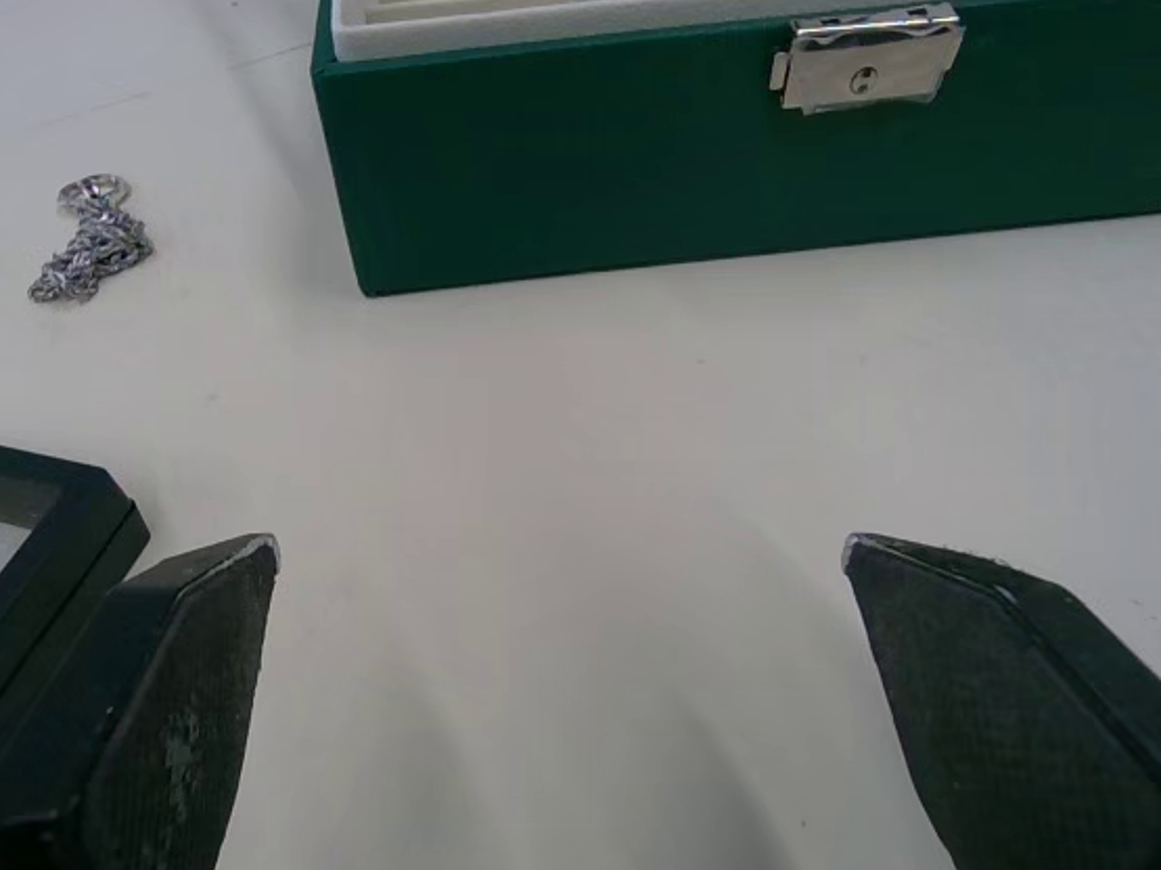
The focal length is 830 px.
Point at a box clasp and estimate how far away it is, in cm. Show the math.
Location: (856, 61)
Endpoints: (773, 71), (957, 49)
Size in the image = sqrt((957 - 773)**2 + (71 - 49)**2) = 185 px
Physical size ~ 3.7 cm
Distance = focal length * physical size / size in the image = 830 * 3.7 / 185 = 16.6 cm
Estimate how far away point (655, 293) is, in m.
0.205
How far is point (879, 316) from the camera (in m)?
0.194
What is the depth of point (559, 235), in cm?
19.6
